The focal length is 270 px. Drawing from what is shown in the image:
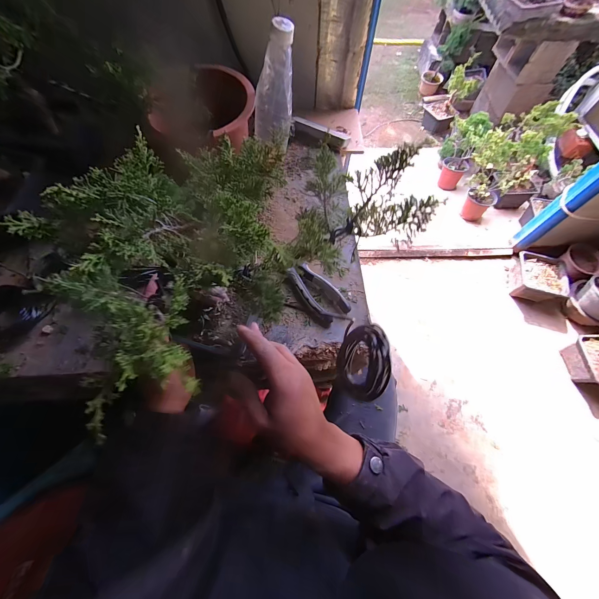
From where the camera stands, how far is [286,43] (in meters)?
0.375

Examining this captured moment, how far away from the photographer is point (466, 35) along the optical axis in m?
1.726

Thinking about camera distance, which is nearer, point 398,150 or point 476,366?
point 476,366

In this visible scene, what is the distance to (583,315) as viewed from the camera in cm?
98.1

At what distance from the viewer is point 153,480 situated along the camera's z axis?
0.281m

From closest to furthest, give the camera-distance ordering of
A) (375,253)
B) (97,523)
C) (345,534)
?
(97,523) < (345,534) < (375,253)

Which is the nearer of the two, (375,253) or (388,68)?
(375,253)

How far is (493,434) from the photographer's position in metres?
1.242

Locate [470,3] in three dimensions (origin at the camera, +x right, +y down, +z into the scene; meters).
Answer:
(1.054, -1.819, 1.643)

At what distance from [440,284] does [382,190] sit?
0.650 meters

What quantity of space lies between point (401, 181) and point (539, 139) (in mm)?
604

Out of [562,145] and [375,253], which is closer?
[375,253]

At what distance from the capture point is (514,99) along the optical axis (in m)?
1.564

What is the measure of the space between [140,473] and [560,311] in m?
1.465

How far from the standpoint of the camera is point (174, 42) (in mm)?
532

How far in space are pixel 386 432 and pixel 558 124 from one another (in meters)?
1.636

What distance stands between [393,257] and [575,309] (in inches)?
27.20

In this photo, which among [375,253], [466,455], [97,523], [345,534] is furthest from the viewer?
[375,253]

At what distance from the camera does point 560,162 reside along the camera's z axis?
148.4 cm

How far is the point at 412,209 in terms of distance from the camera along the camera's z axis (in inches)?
55.28

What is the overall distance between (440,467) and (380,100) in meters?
2.340

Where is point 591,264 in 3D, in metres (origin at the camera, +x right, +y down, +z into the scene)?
(1.204, -0.142, 1.100)

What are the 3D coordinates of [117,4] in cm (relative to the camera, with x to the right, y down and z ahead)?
(-31.3, -50.5, 45.7)
